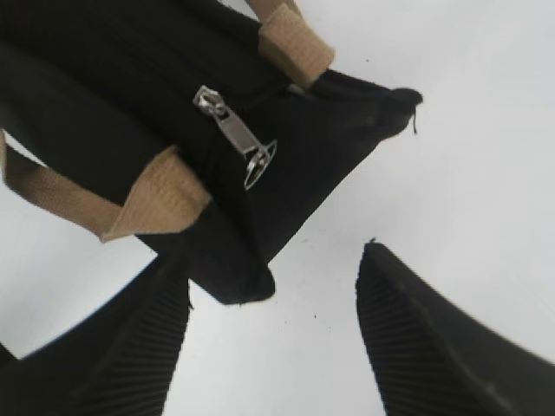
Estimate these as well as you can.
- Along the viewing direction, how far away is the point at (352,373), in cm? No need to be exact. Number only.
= 33
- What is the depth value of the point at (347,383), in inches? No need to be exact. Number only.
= 13
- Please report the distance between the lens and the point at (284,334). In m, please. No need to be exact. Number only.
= 0.33
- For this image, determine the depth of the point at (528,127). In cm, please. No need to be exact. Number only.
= 33
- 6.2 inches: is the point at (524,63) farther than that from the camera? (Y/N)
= Y
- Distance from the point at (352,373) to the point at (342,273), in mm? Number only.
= 78
